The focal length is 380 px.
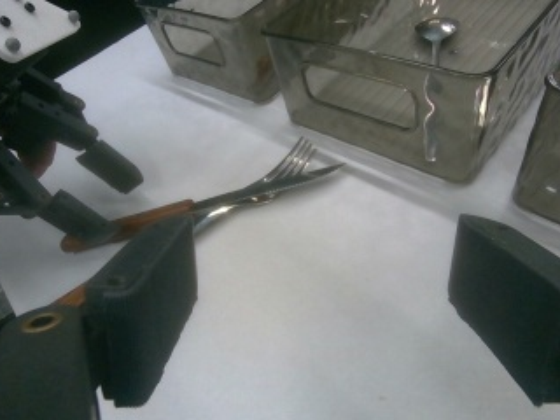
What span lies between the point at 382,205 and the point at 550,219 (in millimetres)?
89

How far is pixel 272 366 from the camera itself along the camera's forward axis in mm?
188

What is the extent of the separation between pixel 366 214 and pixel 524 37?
4.73 inches

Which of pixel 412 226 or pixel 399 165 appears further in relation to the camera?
pixel 399 165

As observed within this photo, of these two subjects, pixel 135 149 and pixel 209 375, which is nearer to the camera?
pixel 209 375

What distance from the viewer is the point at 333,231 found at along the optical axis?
0.230 meters

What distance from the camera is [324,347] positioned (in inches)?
7.38

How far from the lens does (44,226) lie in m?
0.302

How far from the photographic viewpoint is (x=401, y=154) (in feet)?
0.795

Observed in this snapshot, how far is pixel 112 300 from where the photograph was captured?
6.3 centimetres

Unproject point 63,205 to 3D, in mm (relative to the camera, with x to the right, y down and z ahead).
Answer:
(-124, -3, 221)

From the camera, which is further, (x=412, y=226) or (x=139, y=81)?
(x=139, y=81)

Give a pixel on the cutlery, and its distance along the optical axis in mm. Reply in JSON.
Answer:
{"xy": [277, 184], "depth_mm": 256}

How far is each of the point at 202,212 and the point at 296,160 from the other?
0.245 feet

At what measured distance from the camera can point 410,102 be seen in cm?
28.5

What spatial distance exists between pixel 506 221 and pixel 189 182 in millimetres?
214

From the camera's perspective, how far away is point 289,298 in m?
0.209

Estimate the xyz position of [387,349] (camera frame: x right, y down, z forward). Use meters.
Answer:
(0.051, 0.066, 0.180)
